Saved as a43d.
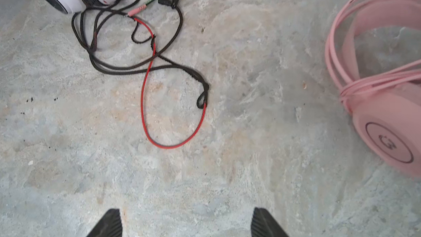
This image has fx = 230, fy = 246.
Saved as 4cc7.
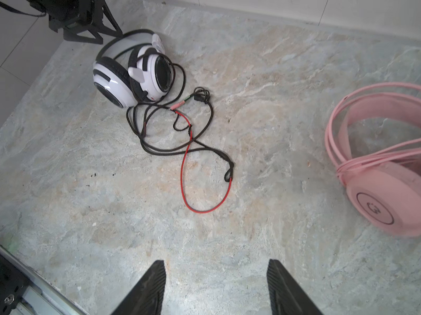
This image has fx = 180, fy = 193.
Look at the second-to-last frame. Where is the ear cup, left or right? Right.
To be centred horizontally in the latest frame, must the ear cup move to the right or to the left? Left.
